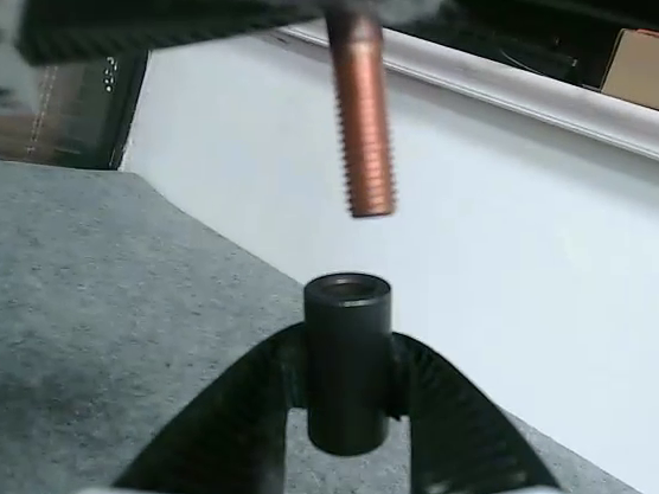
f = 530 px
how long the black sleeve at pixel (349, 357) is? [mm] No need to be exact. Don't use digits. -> forty millimetres
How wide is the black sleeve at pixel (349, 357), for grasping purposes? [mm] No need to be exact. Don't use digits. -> nineteen millimetres
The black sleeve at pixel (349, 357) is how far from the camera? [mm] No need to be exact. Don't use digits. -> one hundred thirteen millimetres
